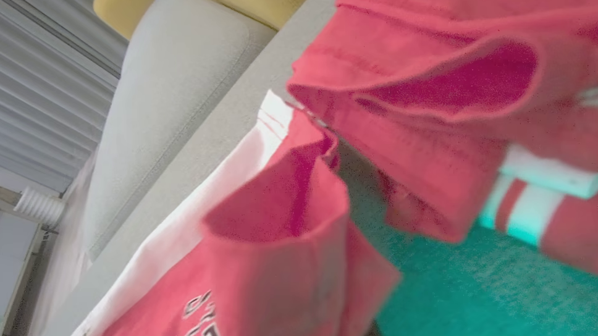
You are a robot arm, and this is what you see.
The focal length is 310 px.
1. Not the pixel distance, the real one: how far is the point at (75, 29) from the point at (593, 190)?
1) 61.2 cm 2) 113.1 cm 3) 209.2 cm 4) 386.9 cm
4) 386.9 cm
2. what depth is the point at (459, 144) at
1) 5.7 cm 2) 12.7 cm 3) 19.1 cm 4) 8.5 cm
4) 8.5 cm
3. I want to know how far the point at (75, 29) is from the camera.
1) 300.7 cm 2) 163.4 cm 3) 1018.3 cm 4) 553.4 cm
1) 300.7 cm
